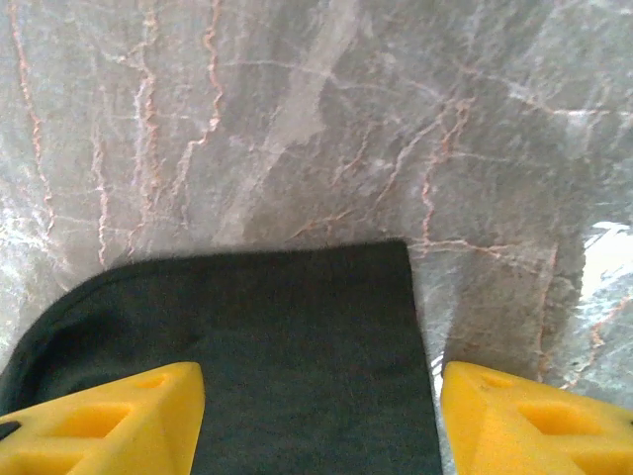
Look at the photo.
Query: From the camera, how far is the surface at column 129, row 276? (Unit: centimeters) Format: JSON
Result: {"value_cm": 10.8}
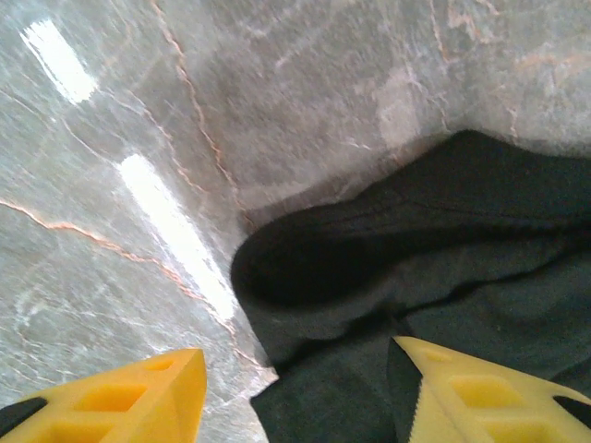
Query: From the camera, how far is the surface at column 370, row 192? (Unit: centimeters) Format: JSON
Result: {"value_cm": 10.9}
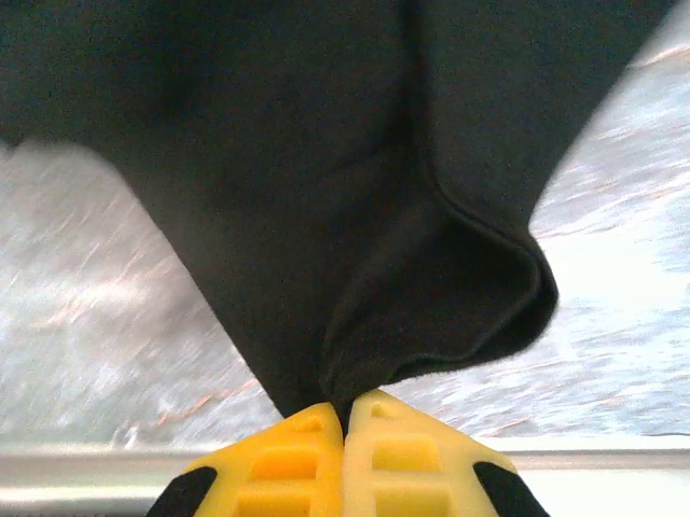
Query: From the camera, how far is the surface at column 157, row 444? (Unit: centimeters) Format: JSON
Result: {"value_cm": 14.8}
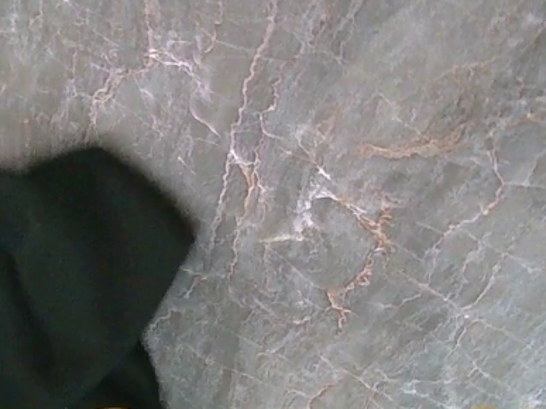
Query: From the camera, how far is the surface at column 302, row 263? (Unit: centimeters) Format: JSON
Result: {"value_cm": 18.5}
